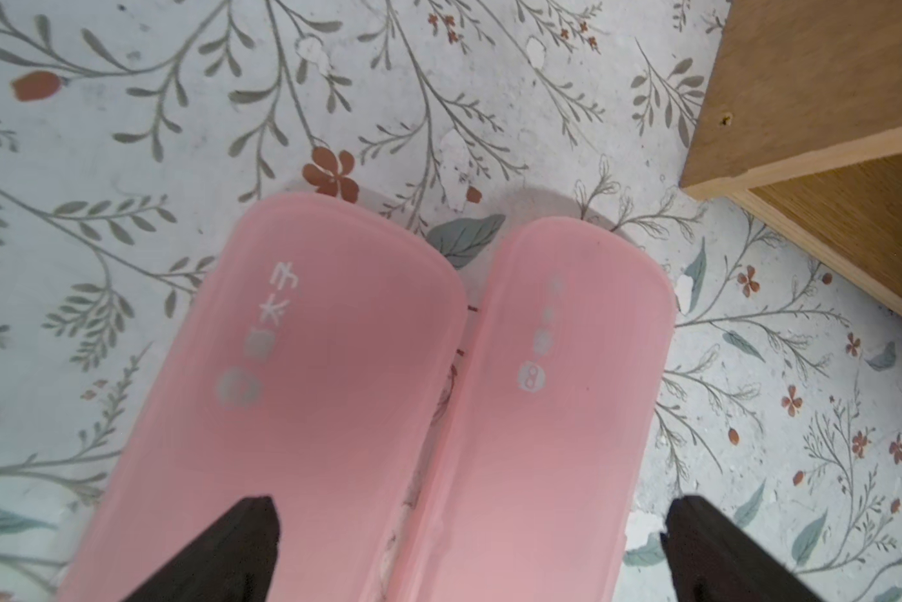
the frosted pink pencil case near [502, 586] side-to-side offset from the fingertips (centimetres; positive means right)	+0.6
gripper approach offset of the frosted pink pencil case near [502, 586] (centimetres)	2.0
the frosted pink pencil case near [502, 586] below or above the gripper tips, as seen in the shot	below
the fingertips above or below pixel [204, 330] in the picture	below
